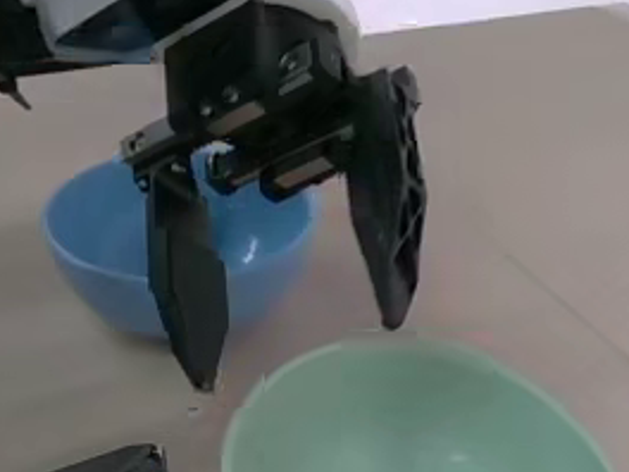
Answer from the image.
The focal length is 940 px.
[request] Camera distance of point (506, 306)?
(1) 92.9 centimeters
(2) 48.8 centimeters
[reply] (2) 48.8 centimeters
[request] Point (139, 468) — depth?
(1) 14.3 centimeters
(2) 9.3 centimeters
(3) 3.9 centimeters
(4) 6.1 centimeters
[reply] (2) 9.3 centimeters
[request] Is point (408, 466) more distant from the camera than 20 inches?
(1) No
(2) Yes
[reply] (1) No
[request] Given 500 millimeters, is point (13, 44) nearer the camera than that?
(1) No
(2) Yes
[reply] (2) Yes
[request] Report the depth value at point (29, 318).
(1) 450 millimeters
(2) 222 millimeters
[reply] (1) 450 millimeters
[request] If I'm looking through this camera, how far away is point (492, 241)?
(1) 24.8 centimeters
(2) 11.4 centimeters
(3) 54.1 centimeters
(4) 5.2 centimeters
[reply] (3) 54.1 centimeters
